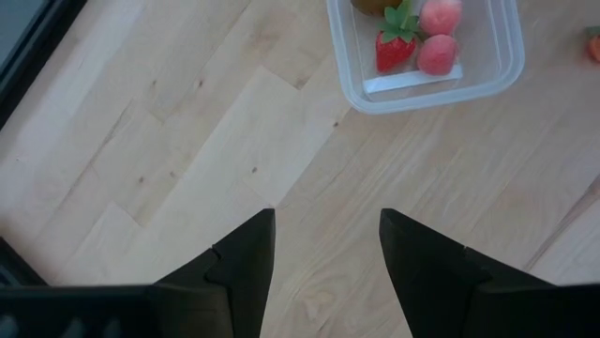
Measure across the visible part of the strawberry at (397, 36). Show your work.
Real size ~ 2.9 cm
Opposite edges: (377, 36), (415, 36)
Apparent size = 415 - 377 = 38 px
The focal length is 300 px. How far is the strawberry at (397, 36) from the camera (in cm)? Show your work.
Depth = focal length * real size / apparent size = 300 * 2.9 / 38 = 22.9 cm
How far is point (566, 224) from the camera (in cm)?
23.4
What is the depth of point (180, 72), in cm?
29.8
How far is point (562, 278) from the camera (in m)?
0.232
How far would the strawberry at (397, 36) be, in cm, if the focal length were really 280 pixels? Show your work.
Depth = focal length * real size / apparent size = 280 * 2.9 / 38 = 21.4 cm
